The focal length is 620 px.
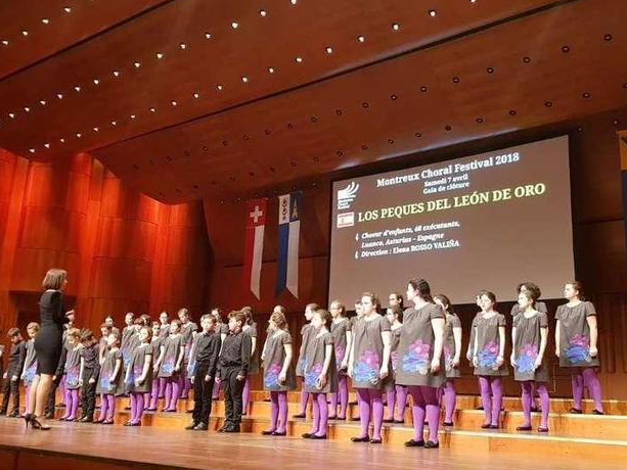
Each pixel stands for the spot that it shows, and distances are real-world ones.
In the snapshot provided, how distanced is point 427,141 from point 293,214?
11.0 feet

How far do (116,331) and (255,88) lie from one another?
4.16m

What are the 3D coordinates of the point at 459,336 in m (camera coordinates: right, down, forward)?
(1.43, 0.99, 6.03)

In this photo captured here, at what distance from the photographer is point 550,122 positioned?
8890 millimetres

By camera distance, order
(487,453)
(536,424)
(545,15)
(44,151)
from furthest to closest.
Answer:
(44,151), (545,15), (536,424), (487,453)

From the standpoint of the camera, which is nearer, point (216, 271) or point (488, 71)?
point (488, 71)

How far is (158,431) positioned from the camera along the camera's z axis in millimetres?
6172

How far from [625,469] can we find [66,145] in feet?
37.6

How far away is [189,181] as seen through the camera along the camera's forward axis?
12821mm

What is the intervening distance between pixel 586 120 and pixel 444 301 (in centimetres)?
448

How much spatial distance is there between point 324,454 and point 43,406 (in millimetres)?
2501

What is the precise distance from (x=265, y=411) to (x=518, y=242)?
14.0 ft

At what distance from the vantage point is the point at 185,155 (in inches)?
477

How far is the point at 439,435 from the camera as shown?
208 inches

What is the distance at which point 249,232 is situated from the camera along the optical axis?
1289 cm

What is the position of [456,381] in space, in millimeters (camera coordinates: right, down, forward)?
(2427, 2487, 10453)

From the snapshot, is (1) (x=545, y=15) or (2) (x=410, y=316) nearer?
(2) (x=410, y=316)

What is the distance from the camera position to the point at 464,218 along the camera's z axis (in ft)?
31.0

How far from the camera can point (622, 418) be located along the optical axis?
17.3ft

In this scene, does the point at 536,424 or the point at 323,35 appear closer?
the point at 536,424

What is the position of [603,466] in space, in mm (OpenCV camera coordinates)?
(1763, 1407, 3696)

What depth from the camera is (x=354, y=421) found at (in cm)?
688

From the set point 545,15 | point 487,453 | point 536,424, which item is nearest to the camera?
point 487,453
